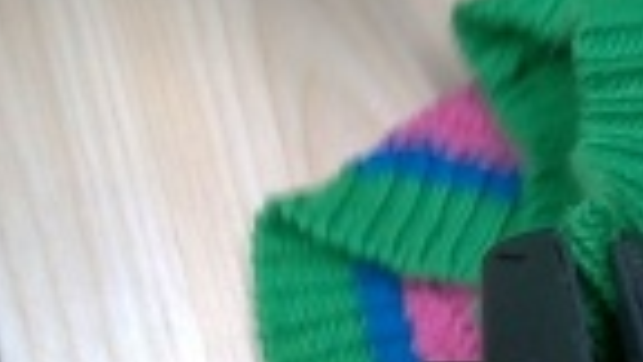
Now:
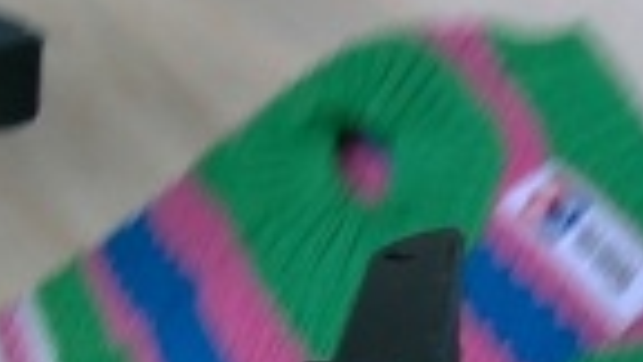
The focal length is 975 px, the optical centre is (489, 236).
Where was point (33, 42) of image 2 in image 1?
moved
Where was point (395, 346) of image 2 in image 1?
on the gripper
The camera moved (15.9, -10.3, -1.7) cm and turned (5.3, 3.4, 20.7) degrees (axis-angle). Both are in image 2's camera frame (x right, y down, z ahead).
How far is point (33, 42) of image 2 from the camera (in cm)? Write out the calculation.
In image 1: it moved, so can't triangulate
Depth by eye ≈ 15.0 cm
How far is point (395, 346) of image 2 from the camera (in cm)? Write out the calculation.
In image 1: it moves with the camera, so can't triangulate
Depth by eye ≈ 7.8 cm
